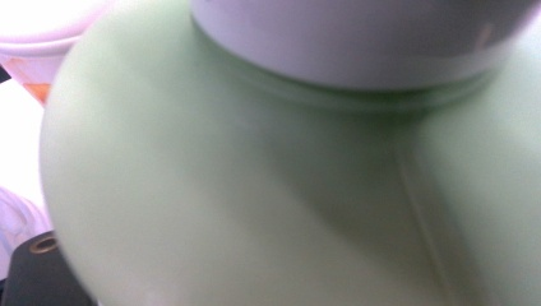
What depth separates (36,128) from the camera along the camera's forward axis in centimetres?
27.0

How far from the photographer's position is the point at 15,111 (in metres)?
0.282

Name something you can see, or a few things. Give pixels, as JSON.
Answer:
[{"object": "green bottle", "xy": [255, 191]}]
